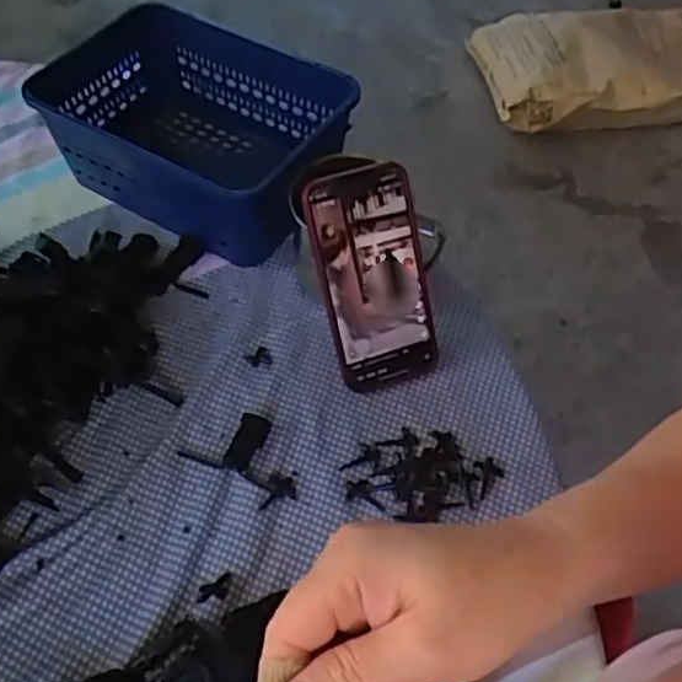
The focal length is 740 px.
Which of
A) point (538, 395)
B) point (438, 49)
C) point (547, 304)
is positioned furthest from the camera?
point (438, 49)

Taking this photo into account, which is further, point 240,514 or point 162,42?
point 162,42

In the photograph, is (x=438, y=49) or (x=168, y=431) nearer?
(x=168, y=431)

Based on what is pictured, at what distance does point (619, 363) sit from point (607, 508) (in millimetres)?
1347

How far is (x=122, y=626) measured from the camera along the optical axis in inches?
18.33

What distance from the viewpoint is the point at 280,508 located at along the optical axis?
513 mm

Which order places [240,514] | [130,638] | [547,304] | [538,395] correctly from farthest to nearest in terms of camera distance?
[547,304]
[538,395]
[240,514]
[130,638]

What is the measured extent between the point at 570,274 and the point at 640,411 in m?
0.396

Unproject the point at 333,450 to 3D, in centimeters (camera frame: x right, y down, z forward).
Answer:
(-0.5, 8.0, 54.4)

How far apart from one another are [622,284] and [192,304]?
1311 mm

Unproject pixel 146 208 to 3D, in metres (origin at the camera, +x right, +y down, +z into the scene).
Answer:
(-0.173, -0.118, 0.663)

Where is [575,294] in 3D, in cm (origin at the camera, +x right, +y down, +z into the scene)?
(53.5, -10.6, 171.0)

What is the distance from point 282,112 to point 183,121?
0.390ft

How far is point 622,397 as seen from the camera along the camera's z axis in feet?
4.970

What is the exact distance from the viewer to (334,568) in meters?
0.249

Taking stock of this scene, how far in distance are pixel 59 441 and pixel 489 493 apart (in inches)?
12.43

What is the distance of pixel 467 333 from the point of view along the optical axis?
24.36 inches

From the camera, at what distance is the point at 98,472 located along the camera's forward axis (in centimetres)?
53.1

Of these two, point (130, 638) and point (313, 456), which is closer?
point (130, 638)

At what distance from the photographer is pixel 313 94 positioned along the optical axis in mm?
682

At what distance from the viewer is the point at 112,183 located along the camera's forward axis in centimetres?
67.4

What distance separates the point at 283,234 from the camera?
0.628m

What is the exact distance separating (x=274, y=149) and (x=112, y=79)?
0.171m
